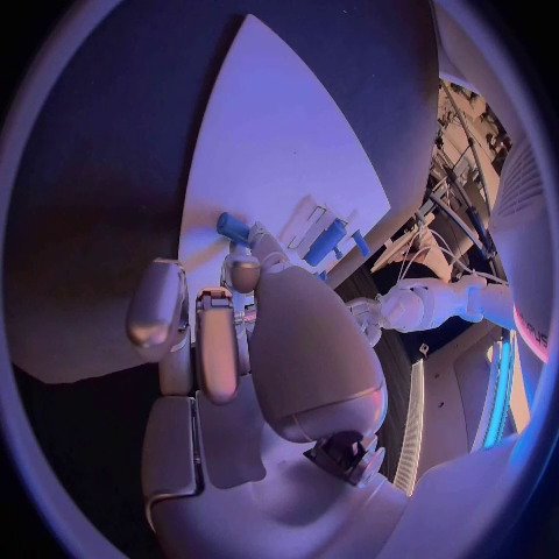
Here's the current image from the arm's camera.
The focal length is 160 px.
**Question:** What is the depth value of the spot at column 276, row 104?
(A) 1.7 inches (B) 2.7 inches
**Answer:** (B)

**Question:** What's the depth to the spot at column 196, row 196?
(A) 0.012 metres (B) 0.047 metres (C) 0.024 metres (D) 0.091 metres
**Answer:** (D)

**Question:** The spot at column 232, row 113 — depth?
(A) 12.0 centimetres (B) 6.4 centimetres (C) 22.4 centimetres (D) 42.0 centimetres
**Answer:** (B)

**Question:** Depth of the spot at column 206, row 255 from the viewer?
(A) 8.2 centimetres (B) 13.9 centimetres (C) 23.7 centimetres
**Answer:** (B)

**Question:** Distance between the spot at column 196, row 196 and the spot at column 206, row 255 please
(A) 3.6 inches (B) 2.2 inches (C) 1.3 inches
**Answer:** (B)

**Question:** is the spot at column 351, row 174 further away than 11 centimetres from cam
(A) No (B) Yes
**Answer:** (B)

